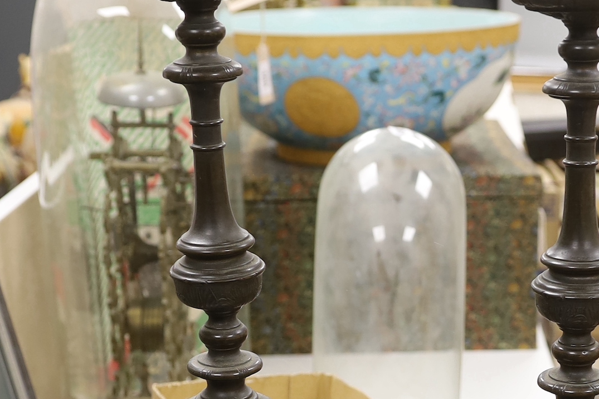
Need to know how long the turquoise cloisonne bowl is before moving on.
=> 0.29 meters.
